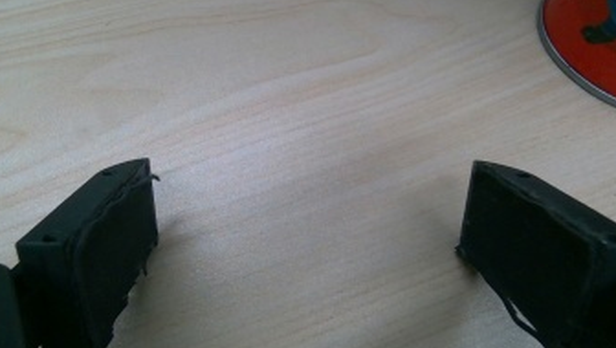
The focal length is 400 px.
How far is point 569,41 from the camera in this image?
13.3 centimetres

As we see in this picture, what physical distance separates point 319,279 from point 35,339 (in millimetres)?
61

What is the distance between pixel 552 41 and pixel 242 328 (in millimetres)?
134

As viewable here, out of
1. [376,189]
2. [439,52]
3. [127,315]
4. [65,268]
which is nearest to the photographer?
[65,268]

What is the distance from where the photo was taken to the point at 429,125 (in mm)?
123

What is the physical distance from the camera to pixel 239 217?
0.105m

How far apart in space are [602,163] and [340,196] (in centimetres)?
7.8

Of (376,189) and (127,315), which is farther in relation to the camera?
(376,189)

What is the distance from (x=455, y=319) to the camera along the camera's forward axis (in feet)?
0.322

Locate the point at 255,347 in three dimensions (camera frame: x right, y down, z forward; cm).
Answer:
(-1.2, 4.0, 9.1)

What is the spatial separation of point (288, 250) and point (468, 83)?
0.265 feet

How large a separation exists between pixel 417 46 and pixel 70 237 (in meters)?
0.121

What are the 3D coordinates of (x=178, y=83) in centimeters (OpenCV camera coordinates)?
(-4.1, -2.9, 12.4)

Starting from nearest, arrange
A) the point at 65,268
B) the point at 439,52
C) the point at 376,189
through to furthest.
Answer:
1. the point at 65,268
2. the point at 376,189
3. the point at 439,52

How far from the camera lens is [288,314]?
0.095 m

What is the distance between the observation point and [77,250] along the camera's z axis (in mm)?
59

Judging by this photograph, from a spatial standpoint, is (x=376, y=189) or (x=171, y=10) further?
(x=171, y=10)

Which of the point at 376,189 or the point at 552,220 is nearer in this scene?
the point at 552,220

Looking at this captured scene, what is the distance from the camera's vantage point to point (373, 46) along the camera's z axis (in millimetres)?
137

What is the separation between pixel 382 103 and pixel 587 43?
0.066 meters

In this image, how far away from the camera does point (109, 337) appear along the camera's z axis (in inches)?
2.64

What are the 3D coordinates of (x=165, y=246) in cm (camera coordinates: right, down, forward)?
(-3.6, 1.9, 10.0)

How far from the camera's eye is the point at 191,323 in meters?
0.092
